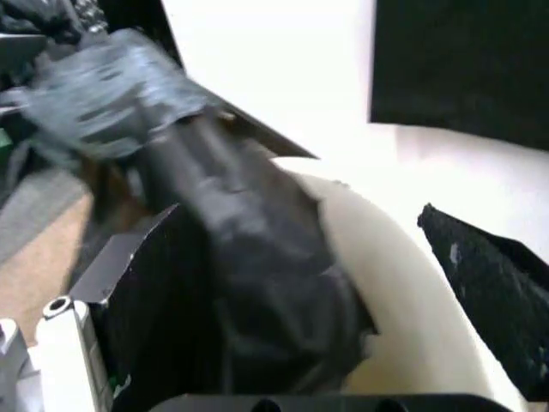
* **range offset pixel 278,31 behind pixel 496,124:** 19.3 cm
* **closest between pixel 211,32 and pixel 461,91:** Pixel 461,91
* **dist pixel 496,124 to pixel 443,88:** 5.3 cm
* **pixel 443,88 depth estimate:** 27.6 cm
